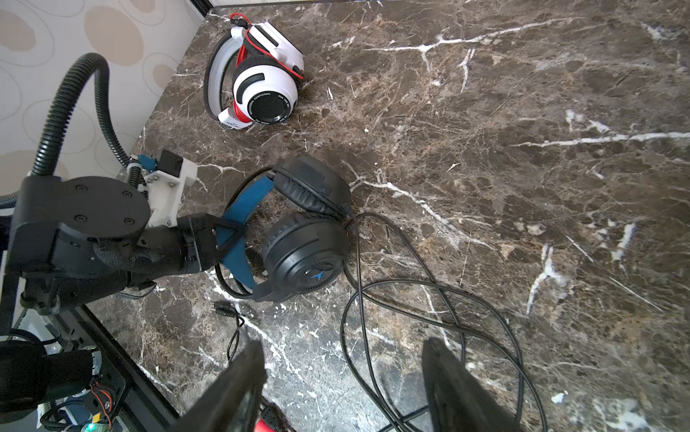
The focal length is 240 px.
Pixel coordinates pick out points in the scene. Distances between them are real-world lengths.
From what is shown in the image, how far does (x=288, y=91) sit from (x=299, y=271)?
10.47 inches

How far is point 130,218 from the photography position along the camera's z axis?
0.640 ft

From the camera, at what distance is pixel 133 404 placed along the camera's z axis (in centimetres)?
37.3

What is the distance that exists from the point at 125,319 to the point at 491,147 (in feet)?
2.09

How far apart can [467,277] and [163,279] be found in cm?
48.3

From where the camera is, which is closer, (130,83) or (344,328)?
(344,328)

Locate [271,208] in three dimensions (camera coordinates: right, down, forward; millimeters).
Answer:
(-117, -7, 388)

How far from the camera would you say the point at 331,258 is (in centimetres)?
26.0

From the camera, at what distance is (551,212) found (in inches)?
10.23

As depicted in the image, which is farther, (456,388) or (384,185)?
(384,185)

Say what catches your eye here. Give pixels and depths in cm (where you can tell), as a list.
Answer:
- black headset (302, 257): 24.5 cm
- loose cord (361, 257)

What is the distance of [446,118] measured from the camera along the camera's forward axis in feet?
1.08

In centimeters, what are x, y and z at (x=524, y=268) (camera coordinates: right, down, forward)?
(18.9, 5.4, 25.4)

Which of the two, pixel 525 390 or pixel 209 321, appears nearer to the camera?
pixel 525 390

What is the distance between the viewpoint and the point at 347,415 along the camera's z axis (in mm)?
272

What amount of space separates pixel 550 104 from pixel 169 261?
474 millimetres

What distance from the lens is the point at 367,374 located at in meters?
0.28

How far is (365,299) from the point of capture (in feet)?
0.98
